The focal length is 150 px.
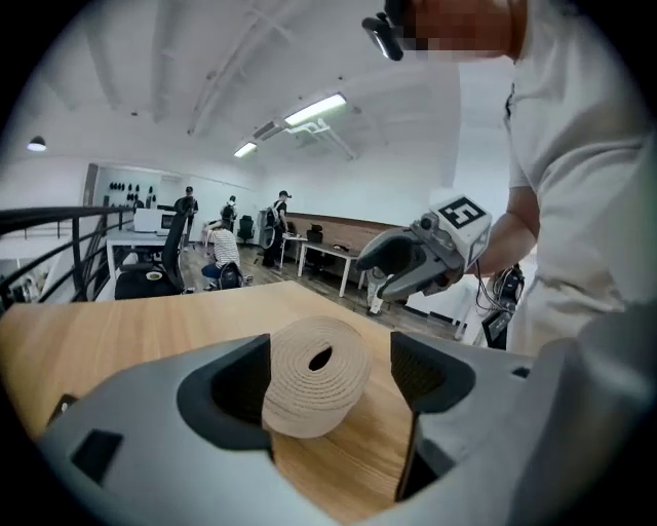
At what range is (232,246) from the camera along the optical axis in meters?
2.06

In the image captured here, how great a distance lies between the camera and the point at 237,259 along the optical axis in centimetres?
214.4

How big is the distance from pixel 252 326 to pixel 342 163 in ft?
12.60

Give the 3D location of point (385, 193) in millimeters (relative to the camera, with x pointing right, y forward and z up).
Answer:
(1041, 2751, 1277)

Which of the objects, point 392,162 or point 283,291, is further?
point 392,162

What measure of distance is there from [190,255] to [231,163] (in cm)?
344.4

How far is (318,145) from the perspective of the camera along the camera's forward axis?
349.9 centimetres

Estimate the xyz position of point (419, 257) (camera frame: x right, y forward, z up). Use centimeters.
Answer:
(12.9, 21.0, 0.4)

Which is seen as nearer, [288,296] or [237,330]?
[237,330]

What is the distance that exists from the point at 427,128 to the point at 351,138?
1.55m

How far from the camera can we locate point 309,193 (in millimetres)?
3950

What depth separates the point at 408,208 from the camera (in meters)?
2.50

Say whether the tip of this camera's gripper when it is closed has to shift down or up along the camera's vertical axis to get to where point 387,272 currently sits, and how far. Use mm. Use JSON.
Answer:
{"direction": "up", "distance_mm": 32}

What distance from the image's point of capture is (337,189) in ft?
11.24

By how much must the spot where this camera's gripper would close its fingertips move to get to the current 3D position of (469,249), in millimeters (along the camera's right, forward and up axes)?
(166, 47, 67)

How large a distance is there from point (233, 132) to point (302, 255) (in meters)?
4.02

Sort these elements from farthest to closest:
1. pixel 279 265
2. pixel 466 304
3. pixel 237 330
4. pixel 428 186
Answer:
pixel 279 265 > pixel 428 186 > pixel 466 304 > pixel 237 330

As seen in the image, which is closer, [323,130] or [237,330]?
[237,330]

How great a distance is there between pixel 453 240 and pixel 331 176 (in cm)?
390.5

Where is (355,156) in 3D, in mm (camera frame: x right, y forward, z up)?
(539, 3012, 2271)

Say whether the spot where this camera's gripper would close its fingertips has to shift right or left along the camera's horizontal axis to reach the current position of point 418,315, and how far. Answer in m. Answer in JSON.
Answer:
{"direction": "right", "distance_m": 1.376}

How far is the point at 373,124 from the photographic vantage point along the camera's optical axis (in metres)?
2.09

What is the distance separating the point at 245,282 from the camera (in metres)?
2.37

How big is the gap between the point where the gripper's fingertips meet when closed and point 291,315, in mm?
418

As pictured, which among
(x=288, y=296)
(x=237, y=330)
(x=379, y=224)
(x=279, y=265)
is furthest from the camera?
(x=279, y=265)

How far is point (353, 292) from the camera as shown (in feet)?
9.21

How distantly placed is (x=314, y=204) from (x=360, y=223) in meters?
1.43
